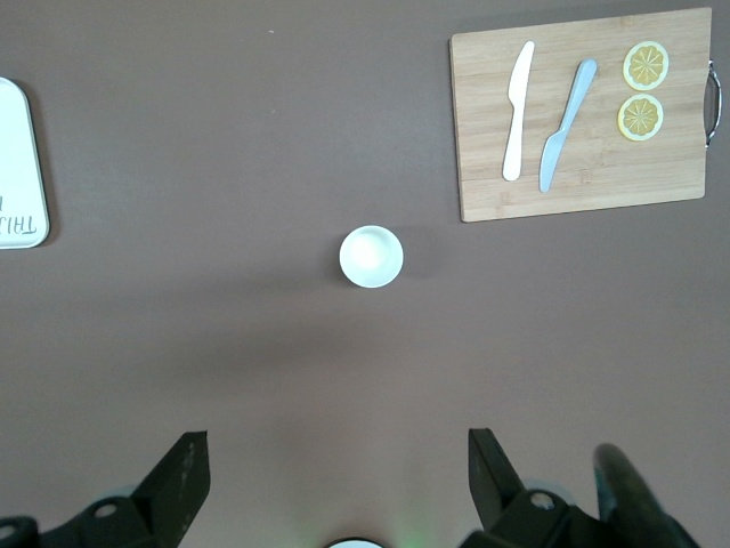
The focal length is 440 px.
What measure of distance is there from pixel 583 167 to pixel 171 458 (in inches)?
23.66

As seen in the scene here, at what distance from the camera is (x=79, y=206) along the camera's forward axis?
0.595 m

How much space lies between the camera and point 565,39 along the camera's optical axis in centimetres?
55.4

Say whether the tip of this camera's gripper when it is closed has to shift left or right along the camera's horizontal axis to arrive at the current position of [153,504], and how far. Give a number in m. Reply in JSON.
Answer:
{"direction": "left", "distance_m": 0.045}

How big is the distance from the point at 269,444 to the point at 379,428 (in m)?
0.165

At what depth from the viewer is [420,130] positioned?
0.583 metres

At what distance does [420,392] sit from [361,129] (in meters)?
0.379

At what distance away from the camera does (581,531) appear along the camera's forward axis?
0.099 metres

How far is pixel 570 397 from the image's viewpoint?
0.649 meters

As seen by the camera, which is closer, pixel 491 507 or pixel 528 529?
pixel 528 529

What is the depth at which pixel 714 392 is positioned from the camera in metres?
0.650

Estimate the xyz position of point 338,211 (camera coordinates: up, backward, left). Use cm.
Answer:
(8.7, -60.1, 4.0)

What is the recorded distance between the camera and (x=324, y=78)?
1.873 feet

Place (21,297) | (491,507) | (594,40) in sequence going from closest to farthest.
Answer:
1. (491,507)
2. (594,40)
3. (21,297)

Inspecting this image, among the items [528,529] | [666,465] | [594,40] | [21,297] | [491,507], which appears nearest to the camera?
[528,529]

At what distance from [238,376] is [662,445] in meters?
0.644

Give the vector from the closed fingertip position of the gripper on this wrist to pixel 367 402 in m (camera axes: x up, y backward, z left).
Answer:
(-0.126, -0.484, -0.011)

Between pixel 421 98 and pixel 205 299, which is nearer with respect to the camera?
pixel 421 98

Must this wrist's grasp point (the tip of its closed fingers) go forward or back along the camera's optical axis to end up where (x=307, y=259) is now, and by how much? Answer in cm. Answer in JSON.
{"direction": "forward", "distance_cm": 44.8}

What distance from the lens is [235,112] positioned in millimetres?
577

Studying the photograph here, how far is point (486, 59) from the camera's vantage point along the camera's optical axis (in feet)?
1.831

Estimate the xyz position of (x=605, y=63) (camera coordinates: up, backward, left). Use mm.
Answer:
(272, -560, -304)

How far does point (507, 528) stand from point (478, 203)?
0.531m

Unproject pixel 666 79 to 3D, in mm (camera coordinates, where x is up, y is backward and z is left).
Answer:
(254, -565, -386)

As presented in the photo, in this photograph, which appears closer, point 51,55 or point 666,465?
point 51,55

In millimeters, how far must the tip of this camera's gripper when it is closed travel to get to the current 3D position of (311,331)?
471

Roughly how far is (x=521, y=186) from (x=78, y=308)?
638 mm
